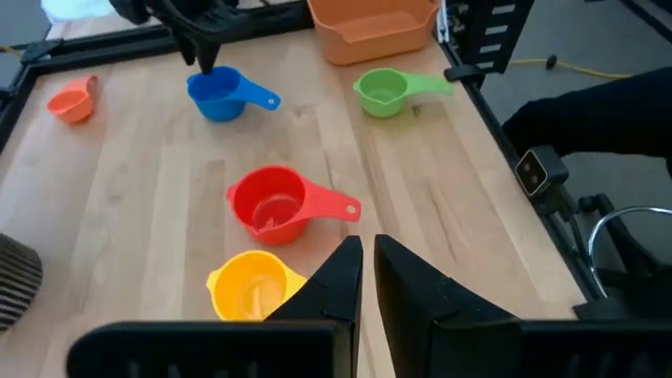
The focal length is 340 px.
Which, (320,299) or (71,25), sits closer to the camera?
(320,299)

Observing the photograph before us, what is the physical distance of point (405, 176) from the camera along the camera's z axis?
1.448 feet

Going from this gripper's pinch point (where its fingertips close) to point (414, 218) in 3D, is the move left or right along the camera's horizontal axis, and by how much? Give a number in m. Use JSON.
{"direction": "right", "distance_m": 0.080}

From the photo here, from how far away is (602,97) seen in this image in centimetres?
69.8

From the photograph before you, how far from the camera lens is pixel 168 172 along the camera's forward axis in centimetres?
47.3

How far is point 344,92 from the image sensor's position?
539mm

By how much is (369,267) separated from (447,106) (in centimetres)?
28.0

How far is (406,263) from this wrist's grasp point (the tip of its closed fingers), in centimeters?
2.8

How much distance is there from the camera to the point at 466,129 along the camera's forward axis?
0.479 meters

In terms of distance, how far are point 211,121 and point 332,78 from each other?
20.5cm

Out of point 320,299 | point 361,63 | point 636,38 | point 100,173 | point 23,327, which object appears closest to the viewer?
point 320,299

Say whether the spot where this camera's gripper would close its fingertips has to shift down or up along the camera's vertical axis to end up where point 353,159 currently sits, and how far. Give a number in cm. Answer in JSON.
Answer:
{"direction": "up", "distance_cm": 6.4}

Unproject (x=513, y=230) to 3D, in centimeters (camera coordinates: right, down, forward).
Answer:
(20.2, 4.4, 38.9)

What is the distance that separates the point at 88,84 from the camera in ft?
1.846

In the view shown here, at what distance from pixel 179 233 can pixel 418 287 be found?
40.8 centimetres

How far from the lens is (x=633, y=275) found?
105.1 cm

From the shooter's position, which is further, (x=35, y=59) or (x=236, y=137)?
(x=35, y=59)

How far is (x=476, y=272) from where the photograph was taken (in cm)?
36.6

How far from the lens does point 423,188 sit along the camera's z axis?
43.0cm

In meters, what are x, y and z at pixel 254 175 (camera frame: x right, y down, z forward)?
(-0.097, -0.019, 0.393)

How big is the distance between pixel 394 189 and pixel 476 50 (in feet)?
1.598

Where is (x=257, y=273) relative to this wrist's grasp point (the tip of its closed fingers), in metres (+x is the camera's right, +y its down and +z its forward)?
(-0.096, 0.067, 0.251)

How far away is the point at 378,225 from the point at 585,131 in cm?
60.4

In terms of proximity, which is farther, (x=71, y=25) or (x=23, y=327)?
(x=71, y=25)

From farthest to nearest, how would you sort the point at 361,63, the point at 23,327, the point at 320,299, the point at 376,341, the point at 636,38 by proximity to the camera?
the point at 636,38, the point at 361,63, the point at 23,327, the point at 376,341, the point at 320,299

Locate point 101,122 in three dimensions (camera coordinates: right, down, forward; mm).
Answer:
(-380, -112, 539)

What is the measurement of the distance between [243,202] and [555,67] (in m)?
1.943
